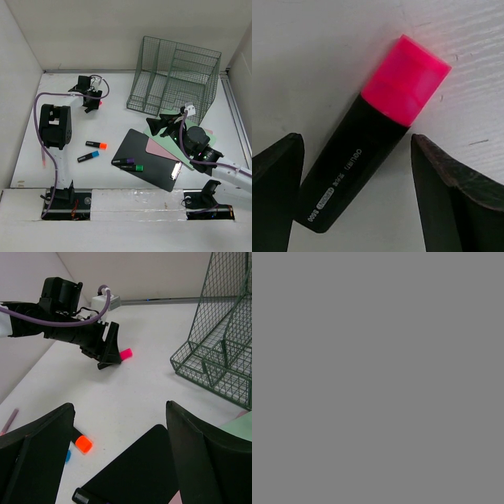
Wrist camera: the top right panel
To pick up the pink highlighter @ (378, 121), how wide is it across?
About 0.026 m, judging by the image.

